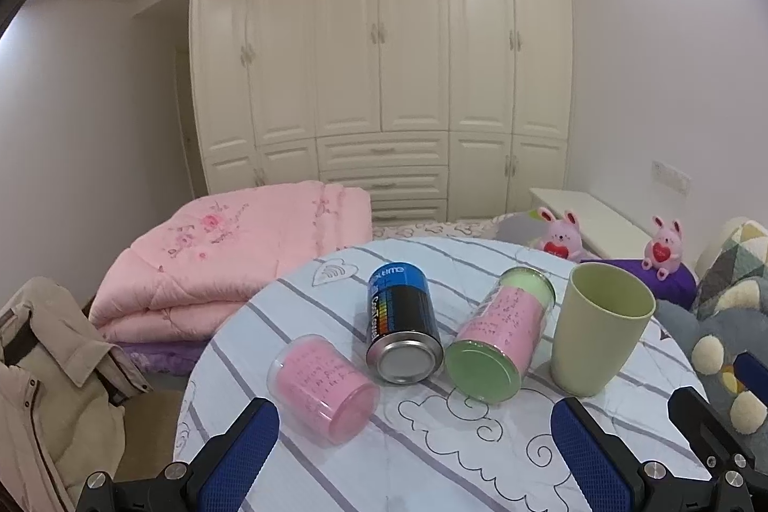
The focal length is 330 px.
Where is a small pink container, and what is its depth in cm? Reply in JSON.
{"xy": [314, 382], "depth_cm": 21.8}
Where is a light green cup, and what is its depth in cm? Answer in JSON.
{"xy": [605, 312], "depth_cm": 20.2}
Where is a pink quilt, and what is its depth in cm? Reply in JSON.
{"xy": [180, 280], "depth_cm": 72.4}
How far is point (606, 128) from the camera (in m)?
1.333
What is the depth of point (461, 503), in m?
0.191
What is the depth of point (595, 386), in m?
0.247
